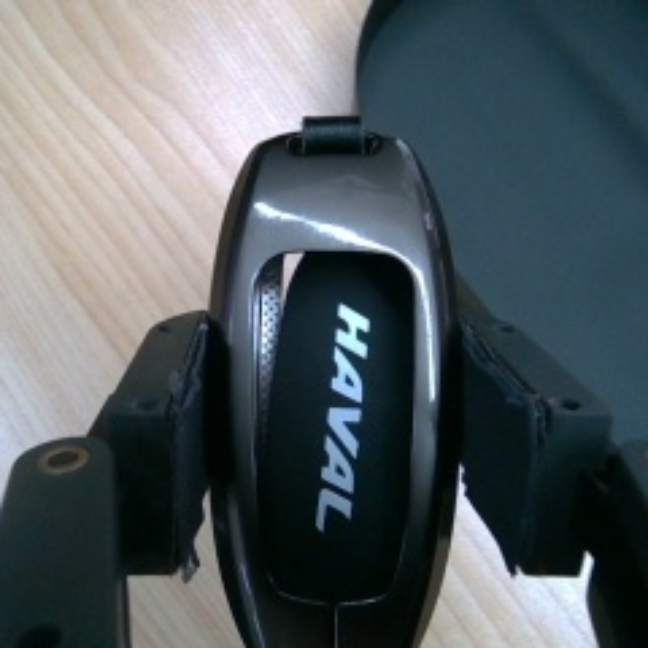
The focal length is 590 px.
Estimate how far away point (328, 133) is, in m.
0.093
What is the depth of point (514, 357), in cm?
8.0
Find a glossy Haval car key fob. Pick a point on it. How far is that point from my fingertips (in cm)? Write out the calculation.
Where the fingertips would meet: pixel (326, 357), depth ≈ 11.2 cm
Glossy Haval car key fob: pixel (333, 452), depth ≈ 8.3 cm
Ahead = object depth - fingertip depth = 8.3 - 11.2 = -2.9 cm
Right of the fingertips ≈ -0.1 cm
Down from the fingertips ≈ 1.2 cm
Straight-line distance = √(ahead² + right² + down²) = √((-2.9)² + (-0.1)² + 1.2²) = 3.1 cm
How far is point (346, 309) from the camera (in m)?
0.085
